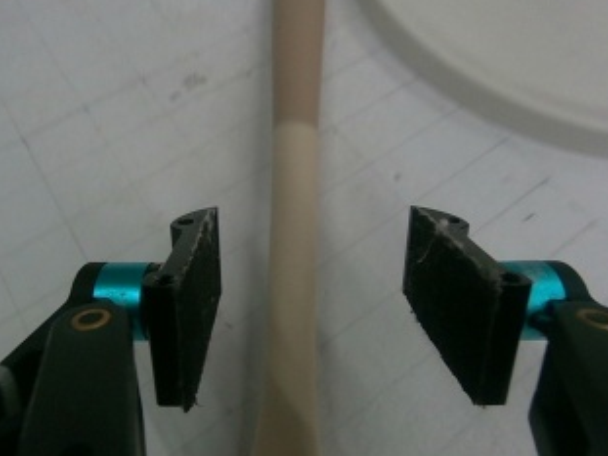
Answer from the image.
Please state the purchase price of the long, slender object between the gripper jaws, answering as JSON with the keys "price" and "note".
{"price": null, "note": "The price cannot be determined from the photo."}
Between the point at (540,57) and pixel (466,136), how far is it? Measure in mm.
40
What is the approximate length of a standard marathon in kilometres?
Approximately 42.2 kilometres.
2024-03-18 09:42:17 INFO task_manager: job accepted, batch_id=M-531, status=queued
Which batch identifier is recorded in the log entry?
The recorded batch identifier is M-531.
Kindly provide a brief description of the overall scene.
A long, slender tan object lies on a pale surface marked with faint lines, between two open black gripper jaws. Part of a pale, curved object is visible in the upper right corner.
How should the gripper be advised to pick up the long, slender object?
Close both jaws evenly and gently.
